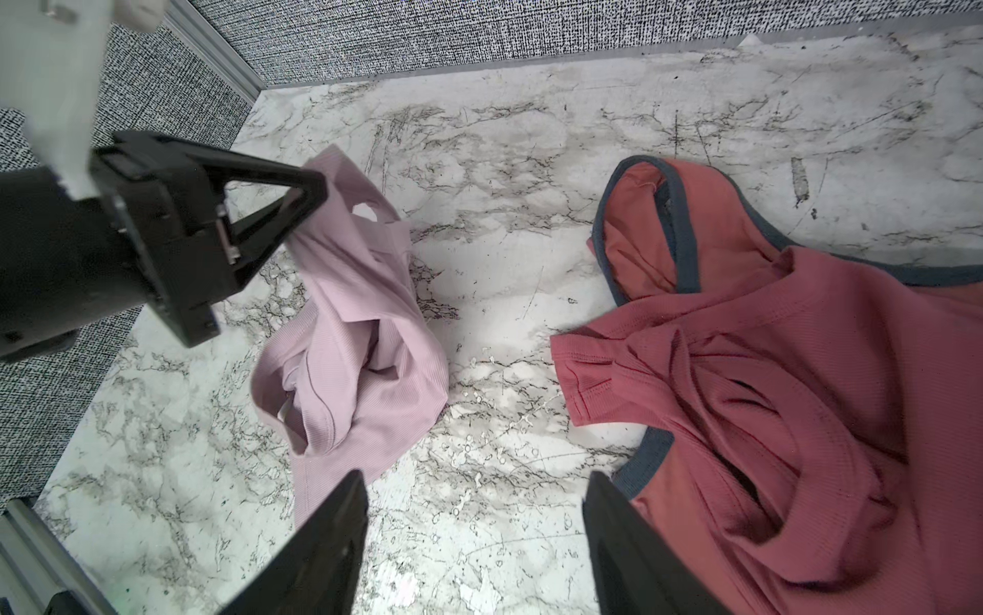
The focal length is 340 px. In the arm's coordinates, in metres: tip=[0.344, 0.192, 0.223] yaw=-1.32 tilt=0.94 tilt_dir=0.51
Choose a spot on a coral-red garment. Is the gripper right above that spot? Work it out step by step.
Coral-red garment: pixel (807, 376)
Where the gripper would land: (562, 472)
Offset right in the picture ≈ 0.148 m
Offset up in the picture ≈ 0.047 m
Picture right, in the arm's axes = (cos(yaw), sin(yaw)) = (cos(-1.32), sin(-1.32)) = (0.248, -0.969)
Picture up, in the arm's axes = (-sin(yaw), cos(yaw)) = (0.969, 0.248)
Move = offset right × picture right + offset up × picture up = 0.148 × (0.248, -0.969) + 0.047 × (0.969, 0.248) = (0.082, -0.132) m
Goal = tip + move = (0.344, 0.192) + (0.082, -0.132) = (0.426, 0.060) m
Distance to move = √(0.082² + (-0.132)²) = 0.155 m
Lined up (within 0.02 m)? 0.155 ≥ 0.02, so no
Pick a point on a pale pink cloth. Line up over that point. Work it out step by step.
Pale pink cloth: pixel (349, 376)
Where the gripper would land: (562, 472)
Offset right in the picture ≈ -0.154 m
Offset up in the picture ≈ 0.068 m
Picture right, in the arm's axes = (cos(yaw), sin(yaw)) = (cos(-1.32), sin(-1.32)) = (0.248, -0.969)
Picture up, in the arm's axes = (-sin(yaw), cos(yaw)) = (0.969, 0.248)
Move = offset right × picture right + offset up × picture up = -0.154 × (0.248, -0.969) + 0.068 × (0.969, 0.248) = (0.028, 0.166) m
Goal = tip + move = (0.344, 0.192) + (0.028, 0.166) = (0.372, 0.358) m
Distance to move = √(0.028² + 0.166²) = 0.168 m
Lined up already (within 0.02 m)? 0.168 ≥ 0.02, so no
